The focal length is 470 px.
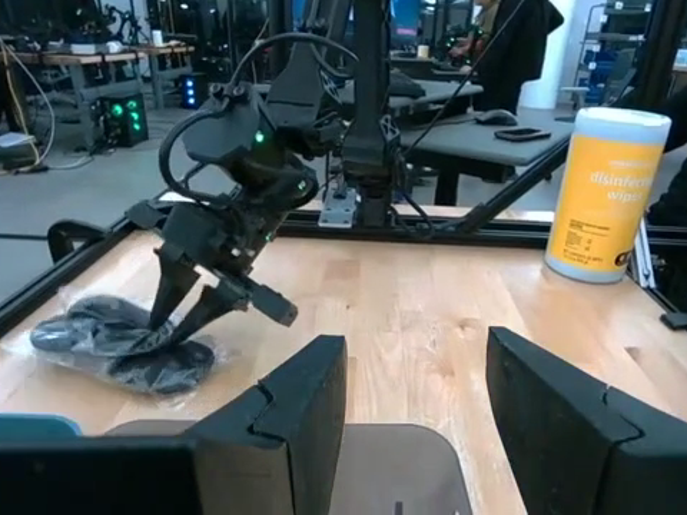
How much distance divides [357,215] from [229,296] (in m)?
0.340

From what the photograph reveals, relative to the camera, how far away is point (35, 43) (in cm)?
402.0

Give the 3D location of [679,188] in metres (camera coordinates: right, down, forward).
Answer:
(0.885, -0.183, 1.162)

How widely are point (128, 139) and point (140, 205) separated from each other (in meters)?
4.303

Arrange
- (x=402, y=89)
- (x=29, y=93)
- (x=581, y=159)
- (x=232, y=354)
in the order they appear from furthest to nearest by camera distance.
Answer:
(x=29, y=93)
(x=402, y=89)
(x=581, y=159)
(x=232, y=354)

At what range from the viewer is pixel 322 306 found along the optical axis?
0.529 meters

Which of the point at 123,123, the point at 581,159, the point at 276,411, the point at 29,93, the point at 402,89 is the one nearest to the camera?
the point at 276,411

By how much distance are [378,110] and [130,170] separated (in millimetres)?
3713

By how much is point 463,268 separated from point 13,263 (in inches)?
98.09

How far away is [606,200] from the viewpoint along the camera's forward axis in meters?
0.545

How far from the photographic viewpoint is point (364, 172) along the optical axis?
2.178 feet

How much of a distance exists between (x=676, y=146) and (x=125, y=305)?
4.641 feet

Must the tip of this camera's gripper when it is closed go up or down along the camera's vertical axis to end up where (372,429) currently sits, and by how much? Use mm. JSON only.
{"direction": "down", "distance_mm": 78}

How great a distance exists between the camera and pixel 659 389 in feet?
1.330

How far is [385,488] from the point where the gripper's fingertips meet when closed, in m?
0.208

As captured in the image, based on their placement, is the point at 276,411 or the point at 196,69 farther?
the point at 196,69

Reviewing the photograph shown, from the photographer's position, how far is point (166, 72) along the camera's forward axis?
5437mm

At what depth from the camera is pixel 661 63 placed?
1.866 feet

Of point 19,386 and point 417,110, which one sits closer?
point 19,386

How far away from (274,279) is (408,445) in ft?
1.162

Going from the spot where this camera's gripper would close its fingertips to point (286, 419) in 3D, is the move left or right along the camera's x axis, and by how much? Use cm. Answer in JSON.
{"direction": "left", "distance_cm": 2.4}

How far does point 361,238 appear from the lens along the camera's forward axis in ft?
2.282

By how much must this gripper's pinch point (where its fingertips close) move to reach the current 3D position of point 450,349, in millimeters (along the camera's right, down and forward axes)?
(91, 73, 351)

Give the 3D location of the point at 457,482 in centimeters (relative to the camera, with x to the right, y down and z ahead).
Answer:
(5.9, 11.7, 23.4)

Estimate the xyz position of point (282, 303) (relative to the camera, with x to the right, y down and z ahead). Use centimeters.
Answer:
(-5.3, 4.1, 41.0)

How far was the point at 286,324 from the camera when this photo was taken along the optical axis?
423 millimetres

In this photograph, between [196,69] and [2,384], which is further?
[196,69]
